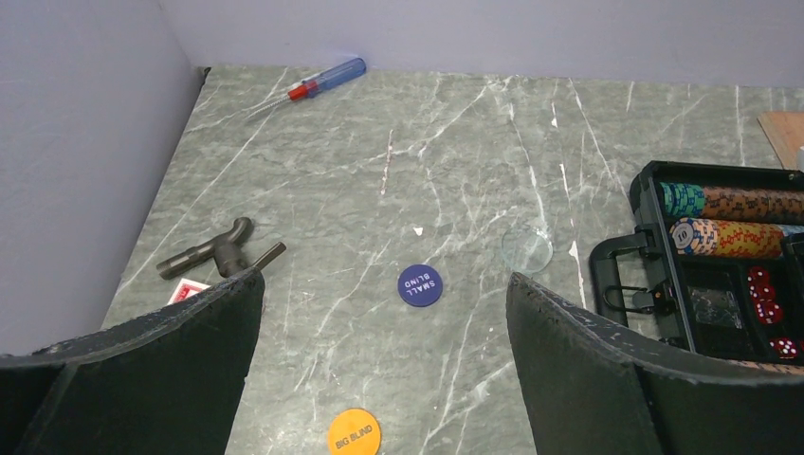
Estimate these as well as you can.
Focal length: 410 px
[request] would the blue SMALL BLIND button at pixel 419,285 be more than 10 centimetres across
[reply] no
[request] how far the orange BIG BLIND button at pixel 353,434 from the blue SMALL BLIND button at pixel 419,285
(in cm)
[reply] 16 centimetres
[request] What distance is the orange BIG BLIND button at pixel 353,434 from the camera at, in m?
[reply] 0.37 metres
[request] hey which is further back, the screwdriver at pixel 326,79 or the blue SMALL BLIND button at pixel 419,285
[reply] the screwdriver
